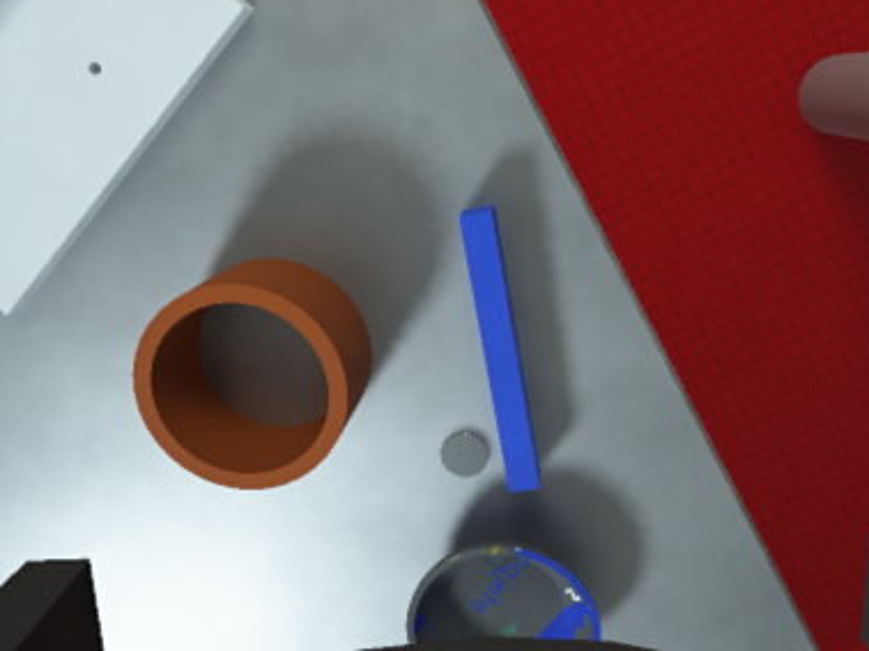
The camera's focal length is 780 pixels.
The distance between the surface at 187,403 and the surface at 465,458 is 13 cm.
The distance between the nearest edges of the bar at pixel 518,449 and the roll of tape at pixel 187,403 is 5 cm.
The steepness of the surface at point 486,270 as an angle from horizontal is 1°.
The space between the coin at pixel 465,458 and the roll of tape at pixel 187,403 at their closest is 4 cm.
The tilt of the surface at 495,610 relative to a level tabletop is 0°.
